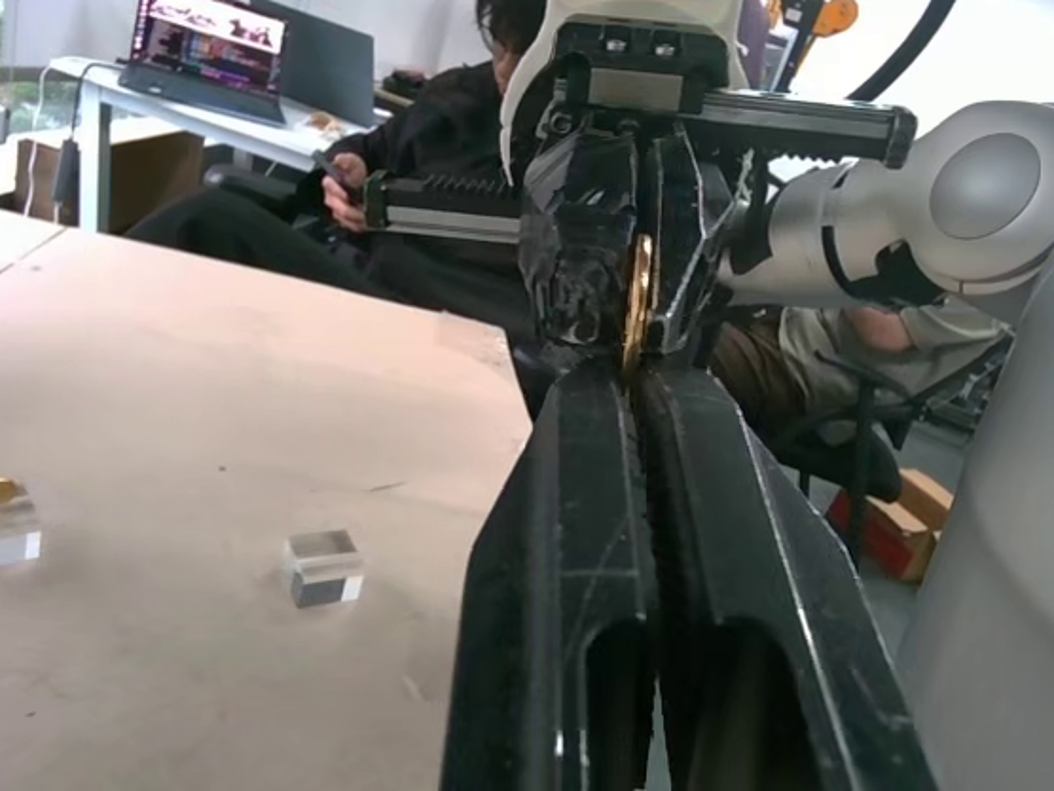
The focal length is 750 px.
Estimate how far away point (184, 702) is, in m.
0.266
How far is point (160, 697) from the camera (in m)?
0.264
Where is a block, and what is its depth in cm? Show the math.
Position in the image: (325, 573)
Opposite edges: (287, 573), (360, 562)
Span in the image = √((360 - 287)² + (573 - 562)²) = 74 px
True span ≈ 3.1 cm
Depth = focal length · true span / span in the image = 750 · 3.1 / 74 = 31.4 cm
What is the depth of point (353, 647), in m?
0.312
